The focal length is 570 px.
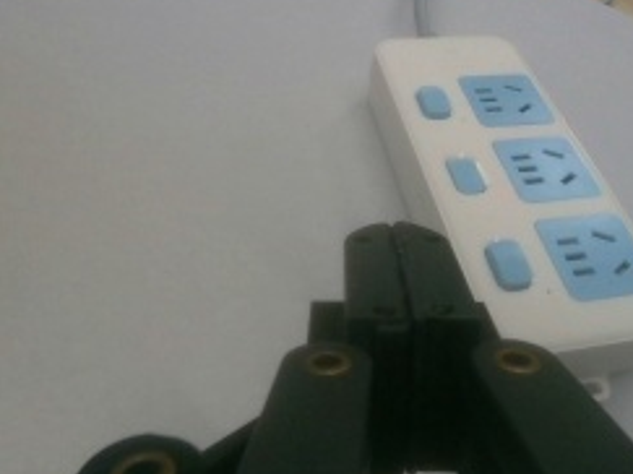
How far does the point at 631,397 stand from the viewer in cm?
19.0

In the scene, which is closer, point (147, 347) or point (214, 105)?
point (147, 347)

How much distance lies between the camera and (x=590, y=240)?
0.630 feet

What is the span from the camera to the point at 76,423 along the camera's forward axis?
0.18 meters

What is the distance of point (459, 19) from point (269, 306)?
8.79 inches

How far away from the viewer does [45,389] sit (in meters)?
0.18

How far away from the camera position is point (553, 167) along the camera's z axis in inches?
8.41

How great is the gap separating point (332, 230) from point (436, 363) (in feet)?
0.51

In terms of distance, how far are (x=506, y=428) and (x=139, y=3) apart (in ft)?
1.06

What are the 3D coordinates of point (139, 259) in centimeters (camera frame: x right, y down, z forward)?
(-6.6, 0.8, 21.4)

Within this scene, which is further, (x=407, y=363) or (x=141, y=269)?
(x=141, y=269)

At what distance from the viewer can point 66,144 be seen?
9.77 inches

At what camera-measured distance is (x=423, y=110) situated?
23.1 cm

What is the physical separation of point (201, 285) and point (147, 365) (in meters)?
0.04

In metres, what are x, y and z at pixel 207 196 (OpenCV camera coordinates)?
(-0.045, -0.017, 0.235)

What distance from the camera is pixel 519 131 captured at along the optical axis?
0.742 ft

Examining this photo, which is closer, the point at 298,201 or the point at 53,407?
the point at 53,407

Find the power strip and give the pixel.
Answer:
[517, 186]
